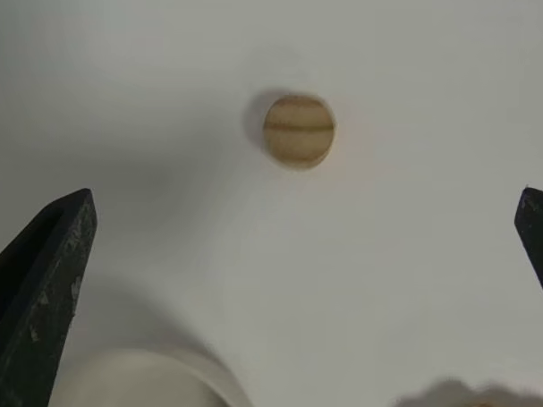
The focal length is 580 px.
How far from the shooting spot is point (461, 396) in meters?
0.267

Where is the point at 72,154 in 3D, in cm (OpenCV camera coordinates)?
(-10.1, -2.5, 29.0)

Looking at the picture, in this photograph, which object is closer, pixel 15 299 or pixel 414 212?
pixel 15 299

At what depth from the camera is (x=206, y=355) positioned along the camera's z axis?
277mm

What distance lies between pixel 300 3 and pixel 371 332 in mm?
166

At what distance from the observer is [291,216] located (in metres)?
0.281

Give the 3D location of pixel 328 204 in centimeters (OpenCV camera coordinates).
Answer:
(2.7, 0.0, 28.0)

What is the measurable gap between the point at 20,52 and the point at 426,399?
0.267 m

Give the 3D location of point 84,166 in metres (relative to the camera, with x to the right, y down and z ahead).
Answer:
(-0.095, -0.019, 0.289)

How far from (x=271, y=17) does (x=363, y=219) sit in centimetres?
11.1

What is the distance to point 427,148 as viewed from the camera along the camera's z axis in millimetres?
280

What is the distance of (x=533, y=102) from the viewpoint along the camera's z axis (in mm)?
280

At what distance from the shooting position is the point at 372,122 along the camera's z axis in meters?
0.283

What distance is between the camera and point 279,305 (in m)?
0.276

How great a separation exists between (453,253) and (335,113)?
0.288ft

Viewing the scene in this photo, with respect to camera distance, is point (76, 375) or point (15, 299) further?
point (76, 375)

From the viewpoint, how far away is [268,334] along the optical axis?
0.275 m

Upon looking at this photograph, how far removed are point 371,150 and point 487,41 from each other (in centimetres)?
7.8

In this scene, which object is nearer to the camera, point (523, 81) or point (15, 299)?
point (15, 299)

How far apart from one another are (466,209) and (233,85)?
128mm

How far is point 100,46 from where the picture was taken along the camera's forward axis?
0.970ft
